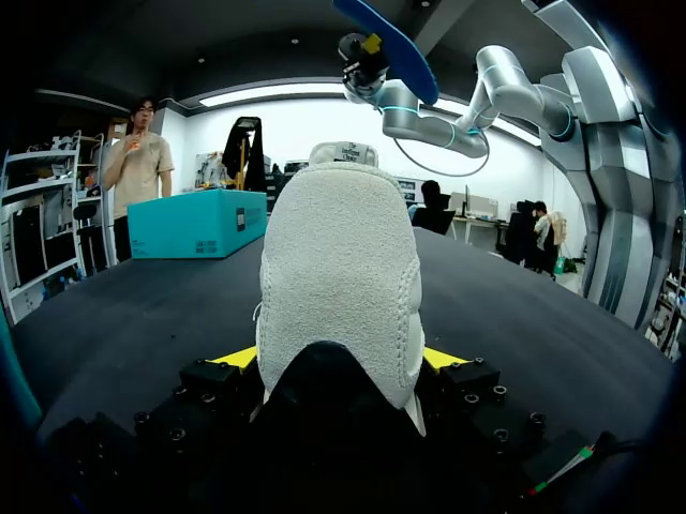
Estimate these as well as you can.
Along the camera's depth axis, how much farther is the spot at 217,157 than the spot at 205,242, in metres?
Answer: 2.455 m.
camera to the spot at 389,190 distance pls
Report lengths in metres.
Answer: 0.075 m.
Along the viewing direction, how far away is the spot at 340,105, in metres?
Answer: 2.816 m.
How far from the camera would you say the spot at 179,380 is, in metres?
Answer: 0.111 m.
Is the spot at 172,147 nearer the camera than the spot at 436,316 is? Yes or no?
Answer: No.
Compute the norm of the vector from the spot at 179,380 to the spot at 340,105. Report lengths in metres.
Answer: 3.647 m.
